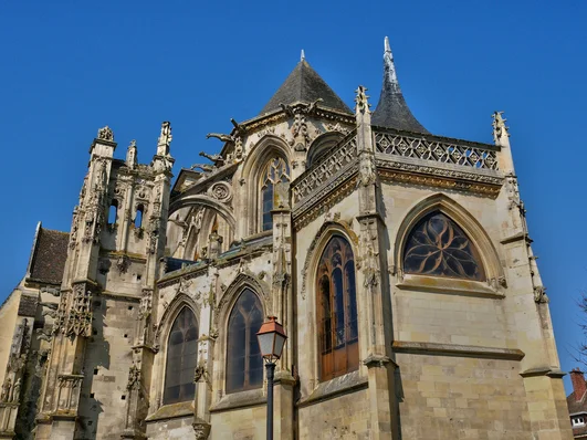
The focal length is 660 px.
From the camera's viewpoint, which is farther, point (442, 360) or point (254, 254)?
point (254, 254)

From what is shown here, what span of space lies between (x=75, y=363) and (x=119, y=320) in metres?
1.78

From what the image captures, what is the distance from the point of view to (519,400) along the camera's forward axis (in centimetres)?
1151

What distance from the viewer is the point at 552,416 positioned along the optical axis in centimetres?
1118

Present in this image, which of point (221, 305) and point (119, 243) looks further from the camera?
point (119, 243)

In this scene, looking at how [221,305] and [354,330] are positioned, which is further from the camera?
[221,305]

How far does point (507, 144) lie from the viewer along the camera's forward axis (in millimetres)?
13824

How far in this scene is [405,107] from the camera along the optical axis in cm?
1890

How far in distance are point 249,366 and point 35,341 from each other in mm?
11471

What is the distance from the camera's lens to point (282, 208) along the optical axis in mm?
14687

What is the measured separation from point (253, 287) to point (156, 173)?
6.81m

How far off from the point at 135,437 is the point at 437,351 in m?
8.45

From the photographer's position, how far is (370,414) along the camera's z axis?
1053cm

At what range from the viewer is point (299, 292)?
13.8 m

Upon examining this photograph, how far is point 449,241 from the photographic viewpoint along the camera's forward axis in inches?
503

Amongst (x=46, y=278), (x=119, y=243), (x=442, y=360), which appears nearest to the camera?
(x=442, y=360)

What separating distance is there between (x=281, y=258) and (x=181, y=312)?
4.36m

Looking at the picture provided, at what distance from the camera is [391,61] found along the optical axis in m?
21.0

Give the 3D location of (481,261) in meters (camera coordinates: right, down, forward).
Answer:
(3.60, 0.79, 12.75)

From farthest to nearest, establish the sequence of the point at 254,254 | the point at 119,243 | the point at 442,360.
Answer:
the point at 119,243
the point at 254,254
the point at 442,360

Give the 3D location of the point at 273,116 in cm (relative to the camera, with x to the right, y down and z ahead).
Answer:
(-66, -341, 2194)

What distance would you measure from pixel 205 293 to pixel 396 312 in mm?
6428

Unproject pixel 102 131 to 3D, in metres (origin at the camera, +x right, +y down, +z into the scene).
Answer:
(-6.02, -2.80, 20.92)
